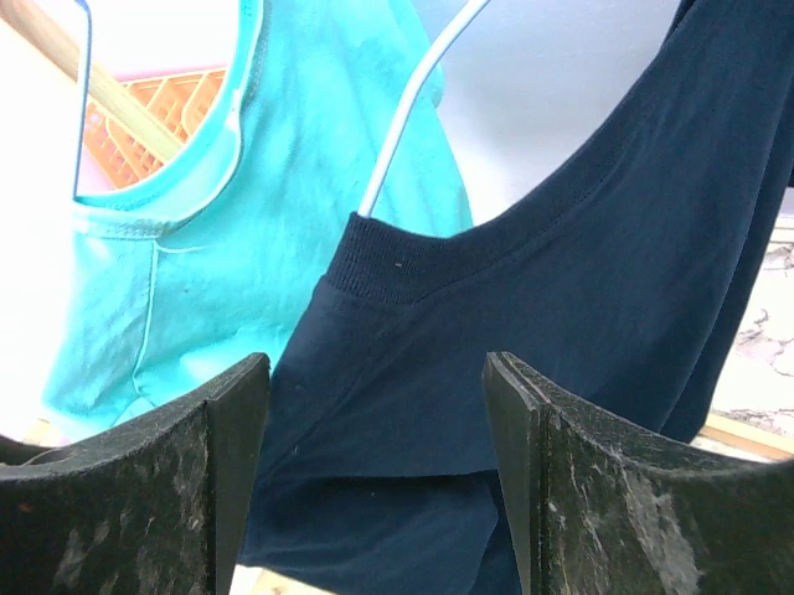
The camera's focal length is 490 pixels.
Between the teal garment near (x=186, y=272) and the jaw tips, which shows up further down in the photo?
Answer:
the jaw tips
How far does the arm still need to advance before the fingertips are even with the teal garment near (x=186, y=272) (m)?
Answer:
0.123 metres
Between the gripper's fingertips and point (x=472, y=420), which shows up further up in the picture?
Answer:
the gripper's fingertips
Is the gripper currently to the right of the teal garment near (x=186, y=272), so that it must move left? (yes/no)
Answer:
yes
